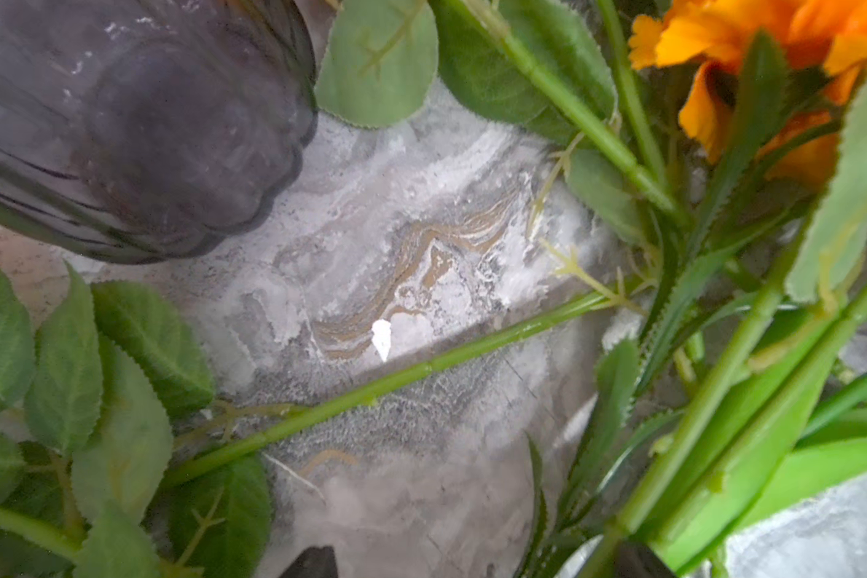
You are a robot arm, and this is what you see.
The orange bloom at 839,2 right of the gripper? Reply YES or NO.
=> YES.
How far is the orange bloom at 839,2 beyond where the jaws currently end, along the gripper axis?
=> 1.2 inches.
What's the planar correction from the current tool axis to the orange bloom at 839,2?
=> 2.6 inches right, then 4.1 inches up.
